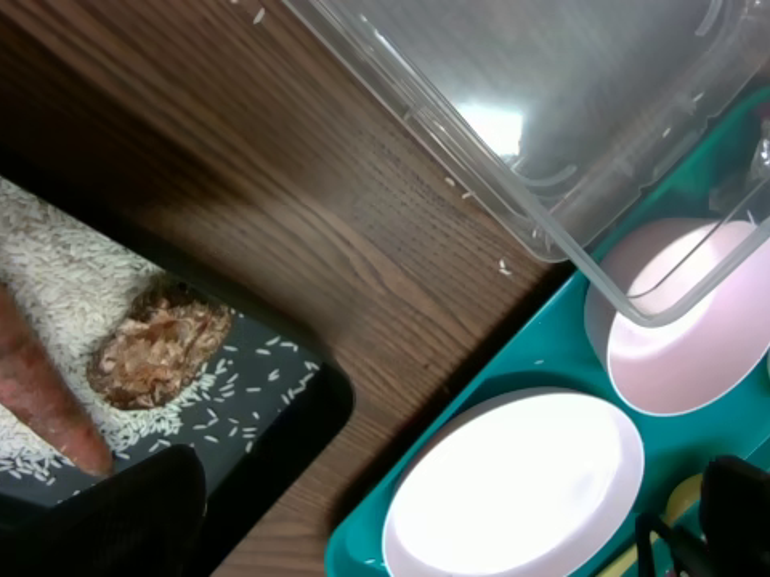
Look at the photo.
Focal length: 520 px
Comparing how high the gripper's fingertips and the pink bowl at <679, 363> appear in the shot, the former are lower.
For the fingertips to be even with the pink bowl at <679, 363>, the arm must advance 8.2 inches.
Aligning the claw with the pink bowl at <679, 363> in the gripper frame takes 5.7 inches right and 4.6 inches down.
